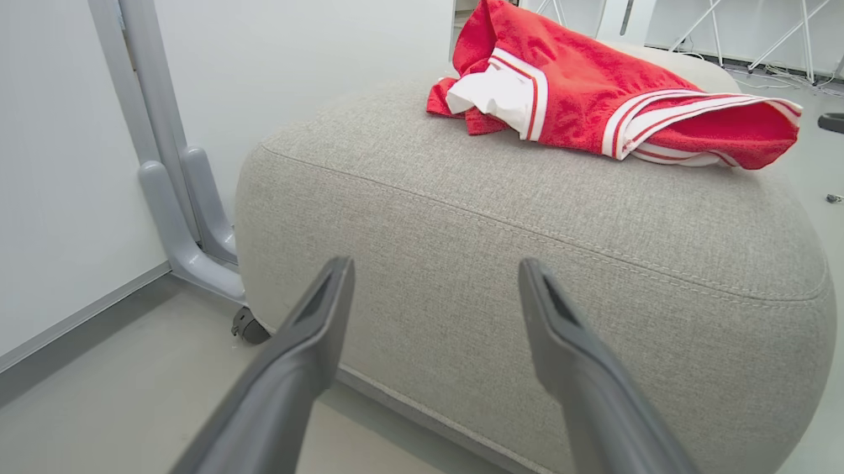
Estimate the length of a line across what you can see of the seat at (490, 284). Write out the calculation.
Real size ≈ 50.9 cm
Edge pixels: (233, 214), (826, 377)
Size in the image = √((826 − 233)² + (377 − 214)²) = 615 px
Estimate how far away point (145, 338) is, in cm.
59.2
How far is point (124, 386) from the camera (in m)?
0.525
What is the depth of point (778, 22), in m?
2.194
